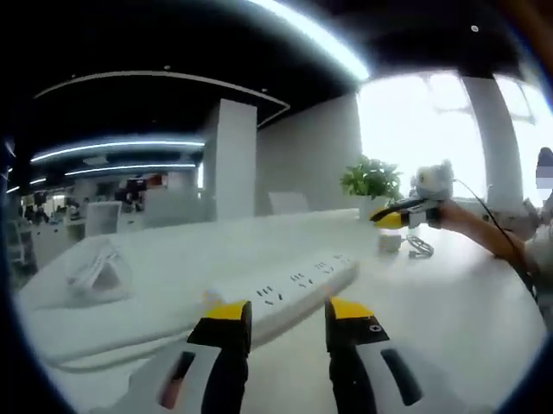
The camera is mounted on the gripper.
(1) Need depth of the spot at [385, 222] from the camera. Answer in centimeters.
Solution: 29.1cm
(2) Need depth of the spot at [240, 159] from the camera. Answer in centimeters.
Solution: 267.2cm
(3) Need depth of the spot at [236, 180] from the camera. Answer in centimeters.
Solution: 265.3cm
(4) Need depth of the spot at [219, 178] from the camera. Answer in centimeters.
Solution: 247.7cm
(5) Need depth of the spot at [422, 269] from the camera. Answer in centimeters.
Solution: 23.3cm
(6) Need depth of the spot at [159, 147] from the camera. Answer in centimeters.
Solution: 320.8cm
